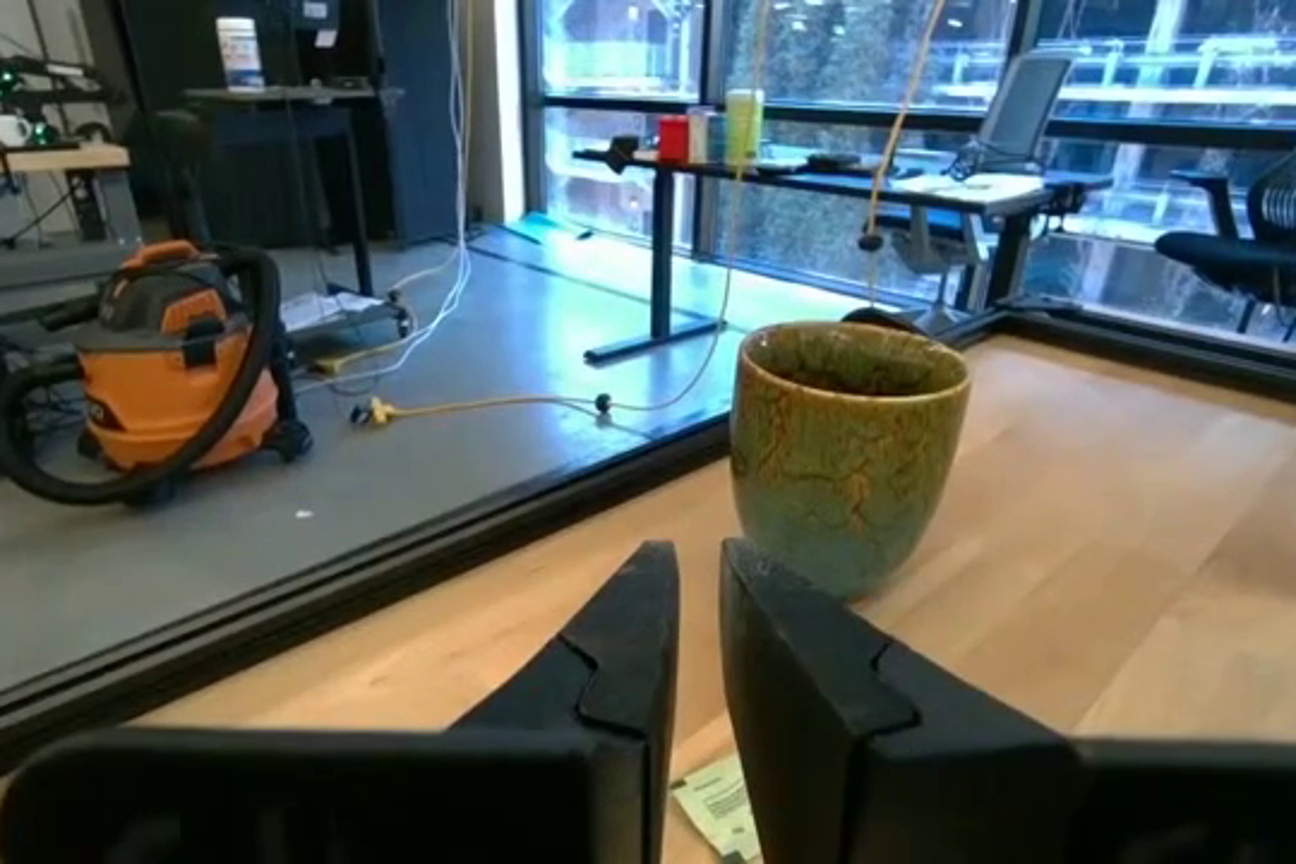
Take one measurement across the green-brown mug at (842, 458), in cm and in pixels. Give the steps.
Real size ≈ 9.3 cm
Edges: (732, 440), (947, 476)
Size in the image = √((947 − 732)² + (476 − 440)²) = 218 px
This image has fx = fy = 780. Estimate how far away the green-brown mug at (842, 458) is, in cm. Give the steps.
Distance from the camera = focal length × real size ÷ size in the image = 780 × 9.3 ÷ 218 = 33.3 cm
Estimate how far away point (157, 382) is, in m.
2.113
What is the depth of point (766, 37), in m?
3.882
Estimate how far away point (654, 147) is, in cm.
275.7
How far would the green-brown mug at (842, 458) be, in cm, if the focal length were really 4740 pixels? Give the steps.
Distance from the camera = focal length × real size ÷ size in the image = 4740 × 9.3 ÷ 218 = 202.2 cm
